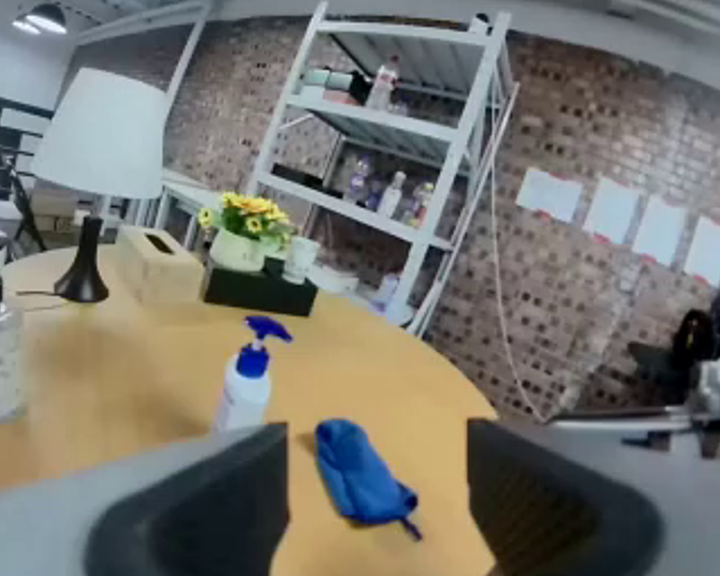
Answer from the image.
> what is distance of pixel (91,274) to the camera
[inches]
About 19.2 in.
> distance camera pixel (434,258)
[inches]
About 70.8 in.
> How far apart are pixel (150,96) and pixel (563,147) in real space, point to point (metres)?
About 1.767 m.
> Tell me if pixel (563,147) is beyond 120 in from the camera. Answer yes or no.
No.
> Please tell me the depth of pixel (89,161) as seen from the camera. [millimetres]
About 370 mm.
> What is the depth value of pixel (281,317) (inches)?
About 29.4 in.
